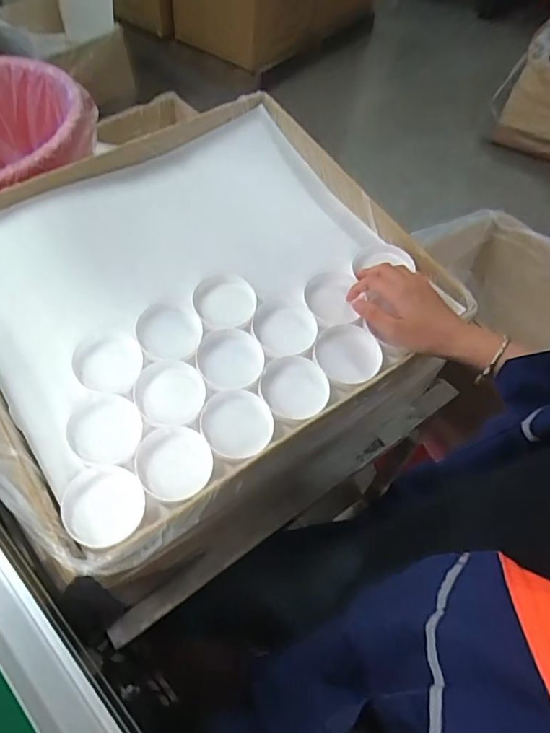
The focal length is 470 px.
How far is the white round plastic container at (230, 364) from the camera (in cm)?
54.3
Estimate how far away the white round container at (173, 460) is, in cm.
48.8
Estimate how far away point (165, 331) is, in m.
0.545
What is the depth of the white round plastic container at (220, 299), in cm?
57.6
